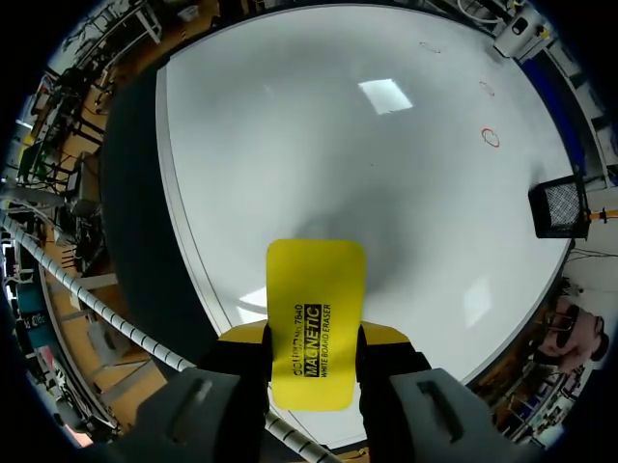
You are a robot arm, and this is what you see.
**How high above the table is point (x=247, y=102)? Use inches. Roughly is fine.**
about 0 inches

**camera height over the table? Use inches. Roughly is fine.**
about 6 inches

